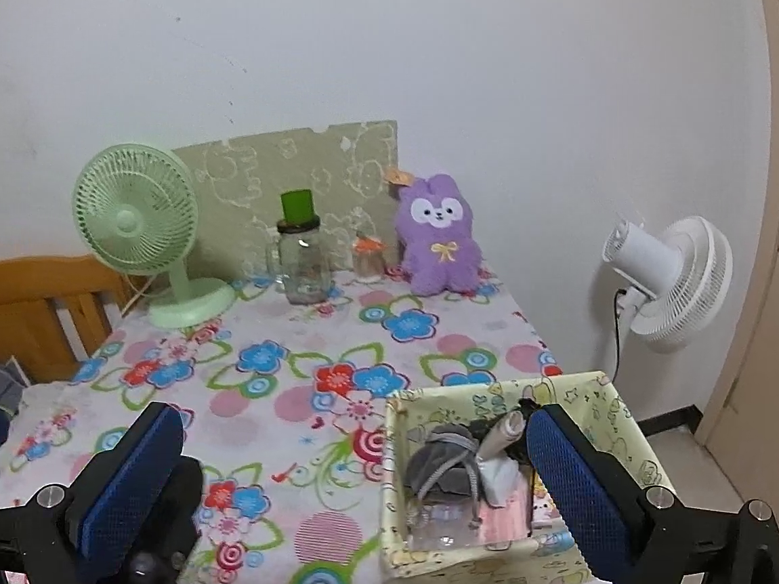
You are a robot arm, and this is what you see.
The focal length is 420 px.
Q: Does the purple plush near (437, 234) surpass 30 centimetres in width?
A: no
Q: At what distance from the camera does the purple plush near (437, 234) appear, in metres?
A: 0.674 metres or so.
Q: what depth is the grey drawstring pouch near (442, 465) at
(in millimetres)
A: Close to 265 millimetres.
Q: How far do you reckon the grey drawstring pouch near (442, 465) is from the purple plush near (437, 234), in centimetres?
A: Best guess: 46.6 centimetres.
